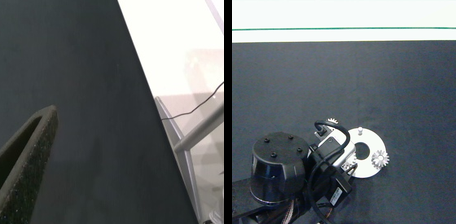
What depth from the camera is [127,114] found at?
1.639ft

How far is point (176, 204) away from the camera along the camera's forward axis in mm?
433

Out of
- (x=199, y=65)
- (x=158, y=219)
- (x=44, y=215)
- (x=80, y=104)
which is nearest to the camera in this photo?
(x=44, y=215)

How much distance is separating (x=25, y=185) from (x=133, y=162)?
0.375 metres

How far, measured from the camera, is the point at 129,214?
0.409 m

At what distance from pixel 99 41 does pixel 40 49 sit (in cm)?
12.3

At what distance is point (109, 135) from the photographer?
0.469 m

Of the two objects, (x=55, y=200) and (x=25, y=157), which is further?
(x=55, y=200)

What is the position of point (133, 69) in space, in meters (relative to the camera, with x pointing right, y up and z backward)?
(0.047, 0.088, -0.558)

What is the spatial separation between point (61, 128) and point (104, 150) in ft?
0.271

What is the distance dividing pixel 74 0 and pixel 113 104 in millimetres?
280

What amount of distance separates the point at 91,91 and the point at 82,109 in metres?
0.044

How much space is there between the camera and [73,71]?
0.520 m

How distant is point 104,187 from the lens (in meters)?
0.421

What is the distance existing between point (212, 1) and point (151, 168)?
0.600 metres

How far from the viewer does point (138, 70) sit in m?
0.559

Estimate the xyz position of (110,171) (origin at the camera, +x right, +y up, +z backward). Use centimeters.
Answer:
(-0.2, -9.9, -43.7)

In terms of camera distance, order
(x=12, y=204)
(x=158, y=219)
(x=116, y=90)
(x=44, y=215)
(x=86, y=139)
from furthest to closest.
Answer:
1. (x=116, y=90)
2. (x=86, y=139)
3. (x=158, y=219)
4. (x=44, y=215)
5. (x=12, y=204)

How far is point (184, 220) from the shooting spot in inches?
16.62

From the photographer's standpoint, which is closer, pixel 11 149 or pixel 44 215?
pixel 11 149

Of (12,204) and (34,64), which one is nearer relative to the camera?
(12,204)

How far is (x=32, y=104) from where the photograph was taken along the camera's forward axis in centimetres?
46.7

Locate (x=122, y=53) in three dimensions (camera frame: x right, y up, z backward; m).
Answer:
(0.024, 0.125, -0.574)
